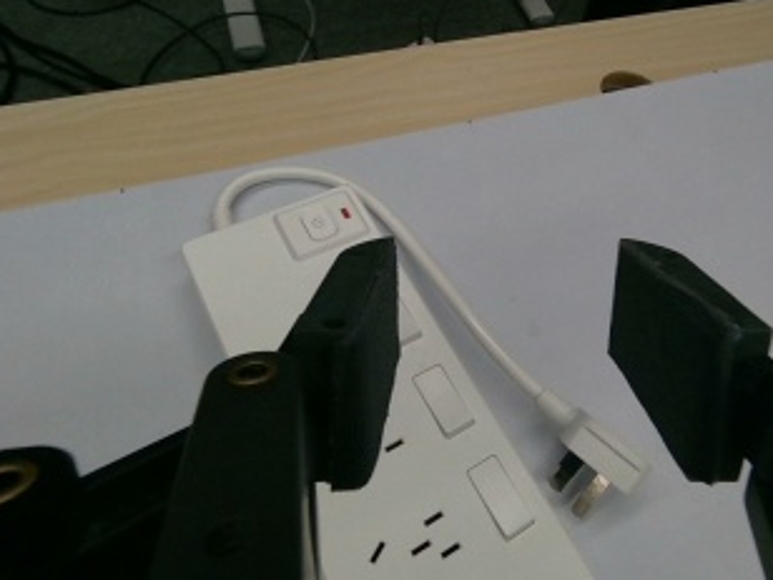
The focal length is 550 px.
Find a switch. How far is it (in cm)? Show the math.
Position in the image: (510, 515)
Opposite edges: (480, 462), (521, 531)
Size in the image = √((521 - 480)² + (531 - 462)²) = 80 px
Actual size ≈ 2.9 cm
Depth = focal length × actual size / size in the image = 550 × 2.9 / 80 = 19.9 cm
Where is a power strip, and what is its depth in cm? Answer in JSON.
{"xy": [447, 518], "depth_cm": 20.5}
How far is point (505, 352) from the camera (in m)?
0.24
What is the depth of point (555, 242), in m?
0.30
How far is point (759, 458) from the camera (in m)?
0.08
